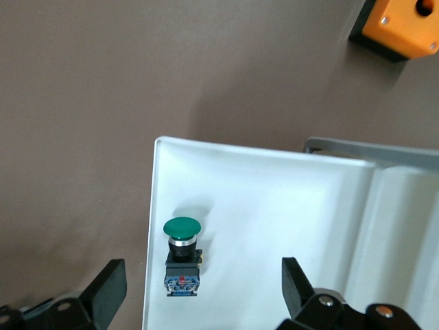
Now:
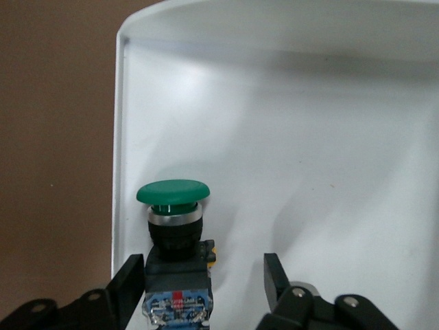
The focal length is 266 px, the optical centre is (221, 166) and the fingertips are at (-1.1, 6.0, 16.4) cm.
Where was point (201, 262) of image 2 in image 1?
[194, 263]
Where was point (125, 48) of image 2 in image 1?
[158, 144]
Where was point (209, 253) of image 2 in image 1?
[199, 258]
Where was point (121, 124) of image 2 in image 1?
[154, 184]
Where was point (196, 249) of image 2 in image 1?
[192, 255]
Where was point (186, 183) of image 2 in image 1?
[189, 223]
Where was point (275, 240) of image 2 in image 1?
[236, 251]
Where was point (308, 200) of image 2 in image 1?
[257, 229]
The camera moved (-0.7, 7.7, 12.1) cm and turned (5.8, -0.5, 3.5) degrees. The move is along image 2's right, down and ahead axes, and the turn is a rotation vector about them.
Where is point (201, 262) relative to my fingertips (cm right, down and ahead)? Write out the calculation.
Same point in image 1: (194, 263)
Lens distortion: small
Without the rotation = (194, 263) rotated by (-5.8, 0.5, -3.5) degrees = (202, 296)
Disparity in y = 296 - 262 = 34 px
Pixels from centre = 296 - 166 = 130 px
Depth = (focal length · move down - pixels from centre · move ahead) / disparity = (266 · 7.7 - 130 · 12.1) / 34 = (2048.2 - 1573) / 34 = 475.2 / 34 = 14.0 cm
Right of the camera = (x - centre x) · depth / focal length = (201 - 221) · 14.0 / 266 = -1.1 cm
Down from the camera = (y - centre y) · depth / focal length = (262 - 166) · 14.0 / 266 = 5.1 cm
Offset = (right, down, depth) - fingertips = (-1.1, 5.1, 14.0) - (-1.1, 6.0, 16.4) = (0.0, -0.9, -2.4) cm
If I closed now, would that point be between the fingertips? maybe
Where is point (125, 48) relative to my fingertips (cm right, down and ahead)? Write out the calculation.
Same point in image 1: (158, 144)
Lens distortion: small
Without the rotation = (158, 144) rotated by (-5.8, 0.5, -3.5) degrees = (160, 175)
Disparity in y = 175 - 48 = 127 px
Pixels from centre = 175 - 166 = 9 px
Depth = (focal length · move down - pixels from centre · move ahead) / disparity = (266 · 7.7 - 9 · 12.1) / 127 = (2048.2 - 108.9) / 127 = 1939.3 / 127 = 15.3 cm
Right of the camera = (x - centre x) · depth / focal length = (125 - 221) · 15.3 / 266 = -5.5 cm
Down from the camera = (y - centre y) · depth / focal length = (48 - 166) · 15.3 / 266 = -6.8 cm
Offset = (right, down, depth) - fingertips = (-5.5, -6.8, 15.3) - (-1.1, 6.0, 16.4) = (-4.4, -12.8, -1.1) cm
If I closed now, would that point be between the fingertips? no
